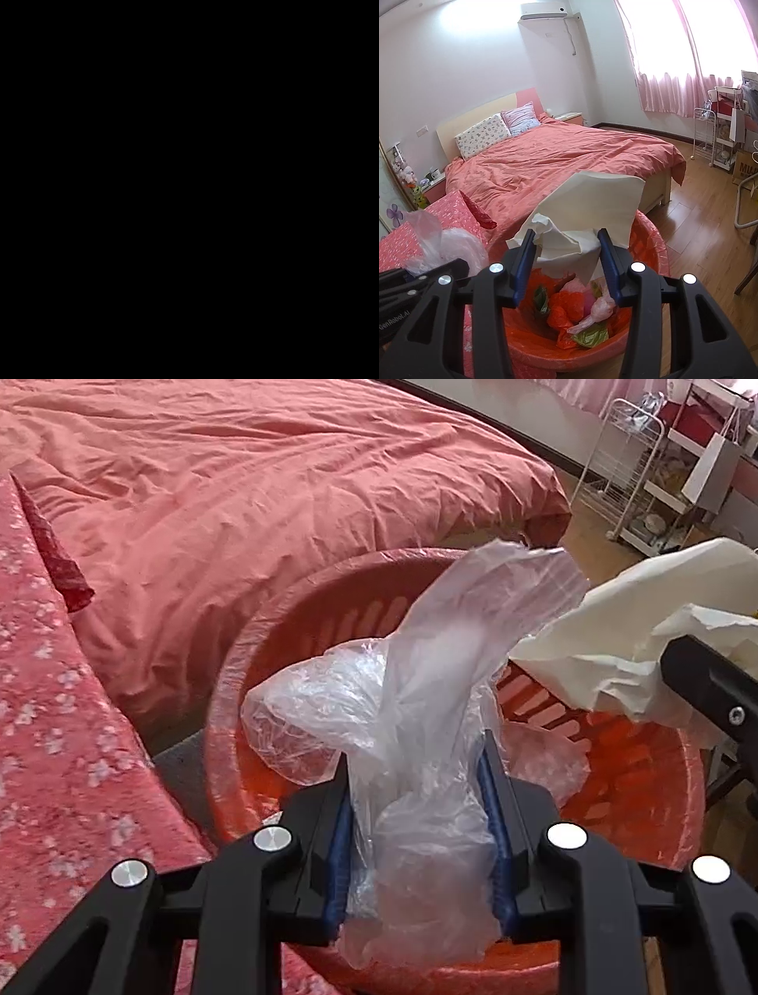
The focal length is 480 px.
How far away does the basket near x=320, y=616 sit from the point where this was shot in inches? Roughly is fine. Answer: 12 inches.
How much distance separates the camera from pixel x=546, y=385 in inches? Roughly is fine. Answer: 75 inches.
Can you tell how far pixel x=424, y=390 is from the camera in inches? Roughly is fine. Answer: 96 inches.
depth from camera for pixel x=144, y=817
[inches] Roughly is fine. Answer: 7 inches.
